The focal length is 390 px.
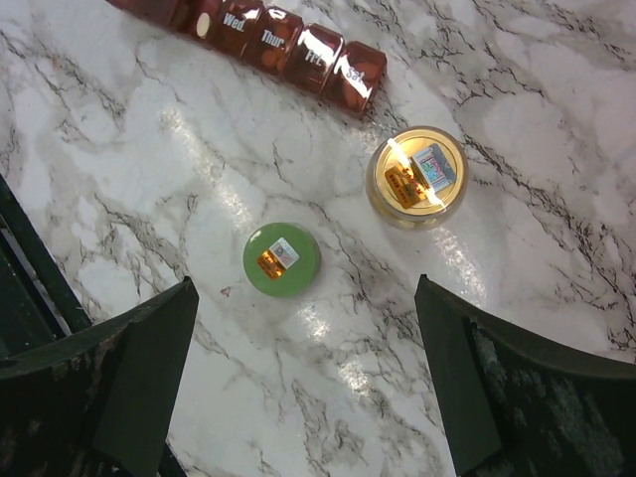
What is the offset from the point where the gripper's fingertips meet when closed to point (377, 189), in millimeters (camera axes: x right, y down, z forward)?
(30, -42, 20)

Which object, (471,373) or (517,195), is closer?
(471,373)

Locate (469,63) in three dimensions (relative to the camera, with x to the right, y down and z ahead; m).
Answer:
(0.095, -0.113, 0.246)

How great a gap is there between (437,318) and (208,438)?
0.24 meters

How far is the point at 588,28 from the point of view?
0.23m

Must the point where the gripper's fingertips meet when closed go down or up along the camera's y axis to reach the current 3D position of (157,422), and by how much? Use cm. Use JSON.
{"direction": "down", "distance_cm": 3.4}

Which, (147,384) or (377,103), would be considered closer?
(147,384)

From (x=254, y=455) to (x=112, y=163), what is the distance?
0.24 metres

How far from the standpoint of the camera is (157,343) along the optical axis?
0.11 meters

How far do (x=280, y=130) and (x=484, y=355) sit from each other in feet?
0.71

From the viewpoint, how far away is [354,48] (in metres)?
0.23

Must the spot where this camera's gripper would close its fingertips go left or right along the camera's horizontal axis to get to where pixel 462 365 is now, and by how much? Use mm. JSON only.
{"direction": "right", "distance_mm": 43}

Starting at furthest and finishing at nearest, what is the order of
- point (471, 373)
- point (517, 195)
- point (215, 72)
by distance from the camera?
point (215, 72) > point (517, 195) > point (471, 373)

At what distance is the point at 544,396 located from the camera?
0.210ft

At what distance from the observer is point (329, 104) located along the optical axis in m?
0.26

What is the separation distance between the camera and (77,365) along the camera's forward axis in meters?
0.08

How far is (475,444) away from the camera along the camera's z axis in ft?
0.31

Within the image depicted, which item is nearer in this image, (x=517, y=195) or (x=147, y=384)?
(x=147, y=384)

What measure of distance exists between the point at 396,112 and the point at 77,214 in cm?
25.0

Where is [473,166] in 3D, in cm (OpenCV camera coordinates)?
(9.8, -4.7, 24.9)

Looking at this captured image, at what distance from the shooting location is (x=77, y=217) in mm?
298

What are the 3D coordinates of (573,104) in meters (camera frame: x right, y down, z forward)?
(0.156, -0.083, 0.237)

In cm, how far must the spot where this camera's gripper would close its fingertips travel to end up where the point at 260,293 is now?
13.4

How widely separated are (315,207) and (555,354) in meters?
0.20

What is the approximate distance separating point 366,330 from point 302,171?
117mm

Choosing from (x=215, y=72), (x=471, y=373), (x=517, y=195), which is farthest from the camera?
(x=215, y=72)

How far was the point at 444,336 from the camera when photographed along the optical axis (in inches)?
4.57
